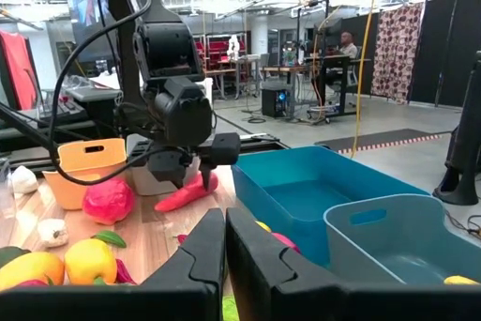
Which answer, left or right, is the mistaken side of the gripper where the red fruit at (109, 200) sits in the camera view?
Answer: right
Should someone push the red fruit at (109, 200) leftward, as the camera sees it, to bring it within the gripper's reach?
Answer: no
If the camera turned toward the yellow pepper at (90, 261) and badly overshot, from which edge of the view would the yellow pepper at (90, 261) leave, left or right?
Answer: right
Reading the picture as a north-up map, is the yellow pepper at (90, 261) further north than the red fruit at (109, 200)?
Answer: no
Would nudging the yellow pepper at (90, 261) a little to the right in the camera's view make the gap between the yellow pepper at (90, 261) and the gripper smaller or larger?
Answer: smaller
